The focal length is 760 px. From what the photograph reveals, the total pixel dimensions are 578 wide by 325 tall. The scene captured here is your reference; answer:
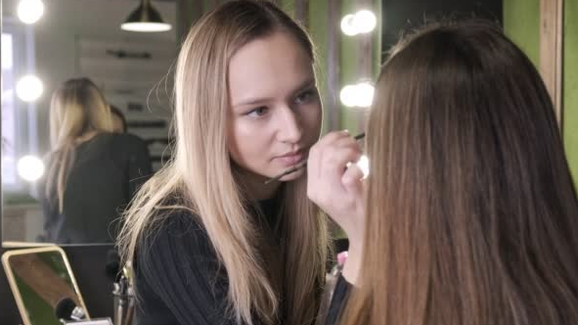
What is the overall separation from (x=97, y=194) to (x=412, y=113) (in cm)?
105

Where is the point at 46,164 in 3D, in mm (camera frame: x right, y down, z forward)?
(-499, 5, 1562)

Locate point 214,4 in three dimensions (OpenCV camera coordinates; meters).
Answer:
(-0.16, -0.34, 1.64)

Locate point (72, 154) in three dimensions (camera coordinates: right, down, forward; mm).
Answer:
(-451, -17, 1585)

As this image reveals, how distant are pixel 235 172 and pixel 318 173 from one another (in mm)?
242

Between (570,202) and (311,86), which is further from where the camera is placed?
(311,86)

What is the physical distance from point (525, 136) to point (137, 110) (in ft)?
3.51

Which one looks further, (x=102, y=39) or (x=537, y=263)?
(x=102, y=39)

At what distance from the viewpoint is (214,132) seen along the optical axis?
3.34 ft

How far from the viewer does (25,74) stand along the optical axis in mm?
1531

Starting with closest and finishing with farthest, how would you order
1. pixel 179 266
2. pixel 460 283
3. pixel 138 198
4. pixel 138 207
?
pixel 460 283
pixel 179 266
pixel 138 207
pixel 138 198

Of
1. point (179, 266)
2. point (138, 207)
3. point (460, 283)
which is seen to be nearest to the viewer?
point (460, 283)

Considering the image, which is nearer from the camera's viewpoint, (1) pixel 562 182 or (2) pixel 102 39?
(1) pixel 562 182

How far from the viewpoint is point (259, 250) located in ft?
3.55

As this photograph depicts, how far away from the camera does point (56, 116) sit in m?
1.56

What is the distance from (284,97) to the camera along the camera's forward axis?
3.32 ft

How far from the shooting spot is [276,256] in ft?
3.72

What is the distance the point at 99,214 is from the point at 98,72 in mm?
299

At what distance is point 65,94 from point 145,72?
0.17 meters

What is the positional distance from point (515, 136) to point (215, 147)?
17.5 inches

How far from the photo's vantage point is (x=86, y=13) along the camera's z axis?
1584 mm

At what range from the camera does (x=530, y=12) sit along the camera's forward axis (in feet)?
6.36

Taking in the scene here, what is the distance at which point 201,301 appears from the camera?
36.6 inches
